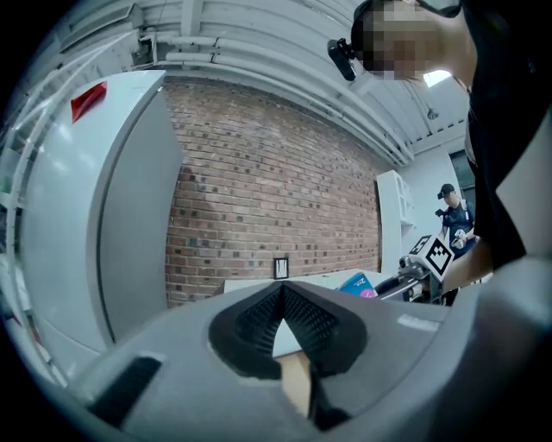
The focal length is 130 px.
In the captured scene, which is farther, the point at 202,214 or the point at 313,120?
the point at 313,120

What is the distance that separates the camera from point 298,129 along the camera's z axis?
117.2 centimetres

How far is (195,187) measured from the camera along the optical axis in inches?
29.68

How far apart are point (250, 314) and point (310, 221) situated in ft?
3.43

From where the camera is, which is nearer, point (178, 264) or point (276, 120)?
point (178, 264)

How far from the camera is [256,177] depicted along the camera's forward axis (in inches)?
36.62

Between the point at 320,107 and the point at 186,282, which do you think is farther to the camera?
the point at 320,107

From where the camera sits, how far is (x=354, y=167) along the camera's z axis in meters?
1.45

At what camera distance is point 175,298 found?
2.006ft

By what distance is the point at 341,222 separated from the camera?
1.22 metres

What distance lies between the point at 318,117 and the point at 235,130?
1.08 meters

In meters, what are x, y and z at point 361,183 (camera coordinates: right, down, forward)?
(1.037, -0.435, 1.468)

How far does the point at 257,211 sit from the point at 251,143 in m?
0.56

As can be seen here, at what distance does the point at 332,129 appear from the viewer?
55.52 inches

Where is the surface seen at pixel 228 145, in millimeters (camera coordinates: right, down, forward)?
(-388, -548, 874)

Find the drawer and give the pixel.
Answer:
(297, 384)

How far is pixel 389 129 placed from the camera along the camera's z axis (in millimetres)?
1313

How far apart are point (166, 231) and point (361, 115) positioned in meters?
2.29
